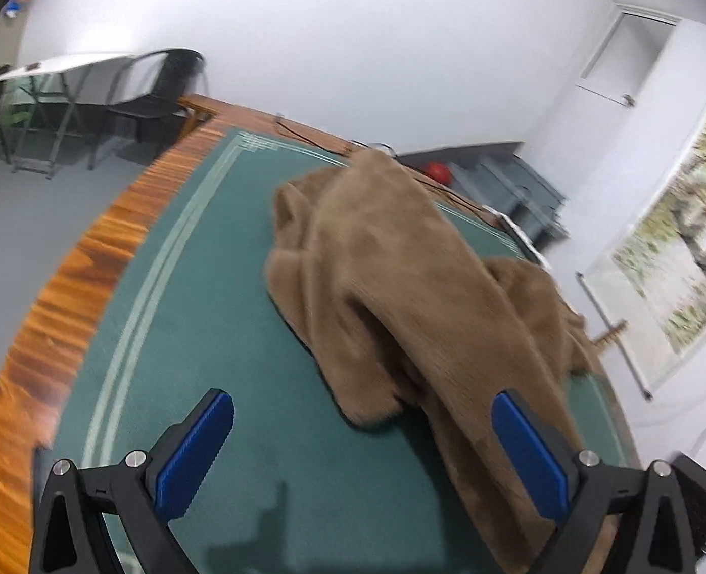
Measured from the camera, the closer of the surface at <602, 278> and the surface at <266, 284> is the surface at <266, 284>.
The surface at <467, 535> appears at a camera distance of 0.6 feet.
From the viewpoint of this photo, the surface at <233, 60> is 4.8 feet away.
